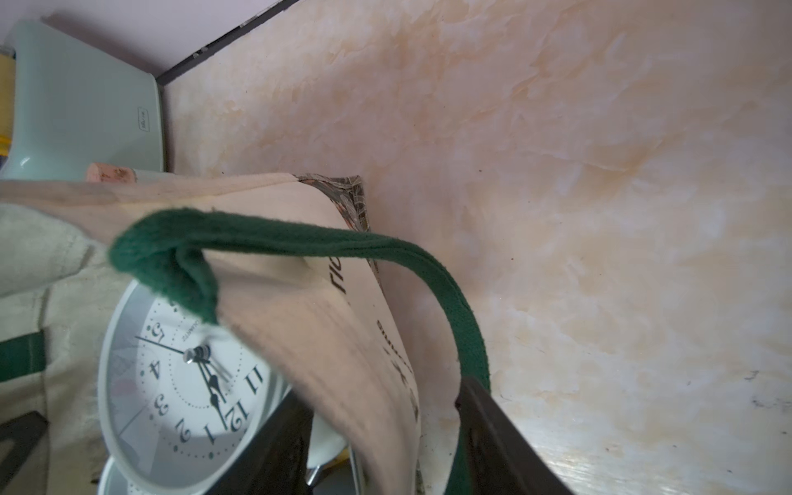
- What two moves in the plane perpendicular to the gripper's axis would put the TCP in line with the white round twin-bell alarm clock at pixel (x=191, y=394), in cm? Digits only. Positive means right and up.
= (-9.9, -4.0)
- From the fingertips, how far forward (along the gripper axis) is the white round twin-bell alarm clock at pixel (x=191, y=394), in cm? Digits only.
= 2.8
